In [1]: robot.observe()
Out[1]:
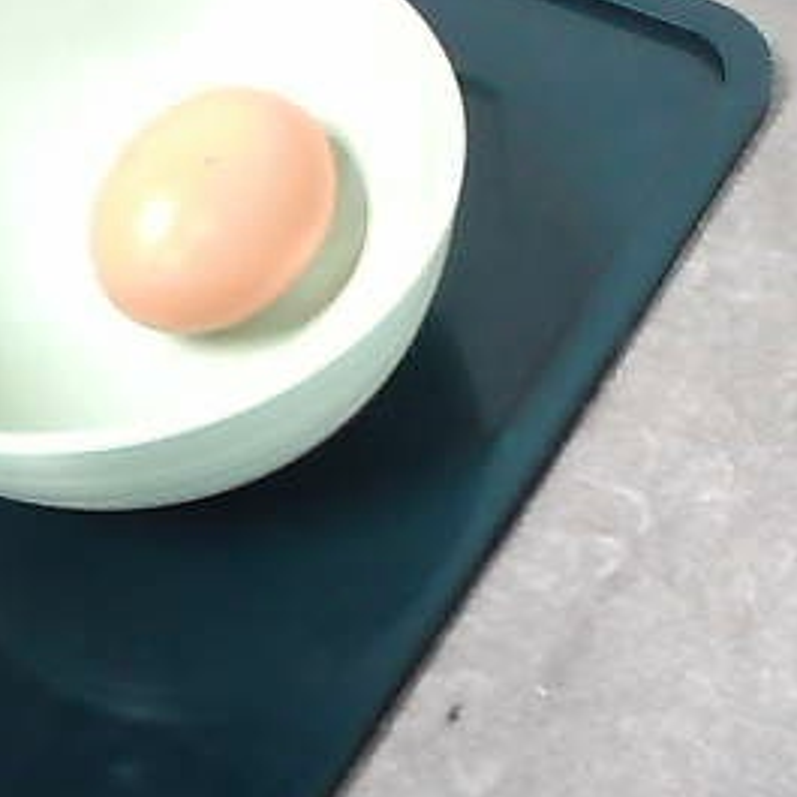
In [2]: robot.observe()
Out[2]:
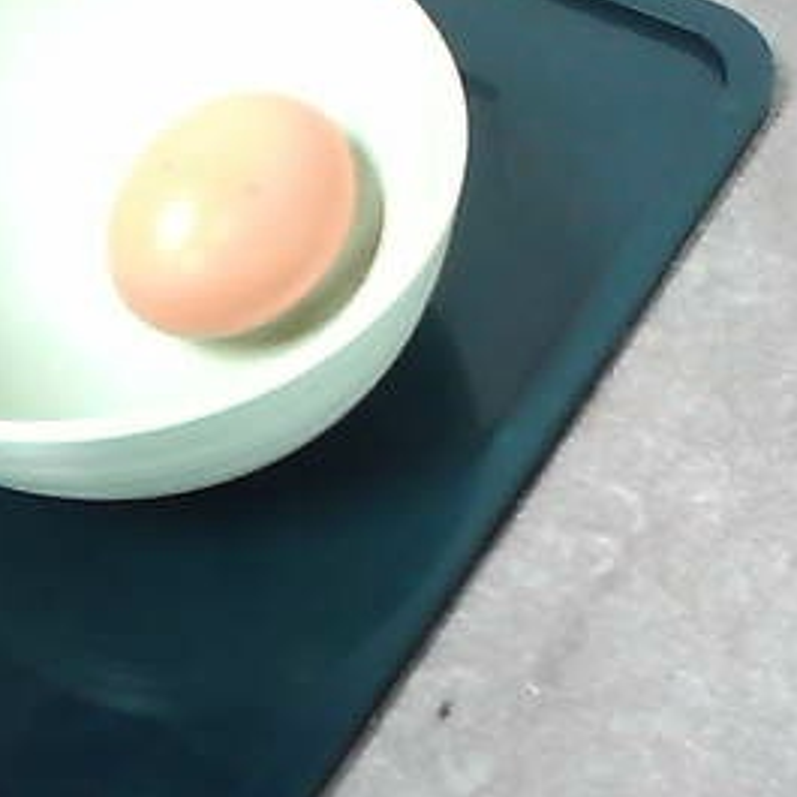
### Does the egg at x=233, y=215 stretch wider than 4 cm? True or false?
True

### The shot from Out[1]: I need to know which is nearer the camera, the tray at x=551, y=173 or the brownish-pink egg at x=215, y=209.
The brownish-pink egg

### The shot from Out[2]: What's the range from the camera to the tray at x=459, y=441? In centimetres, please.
28.6 cm

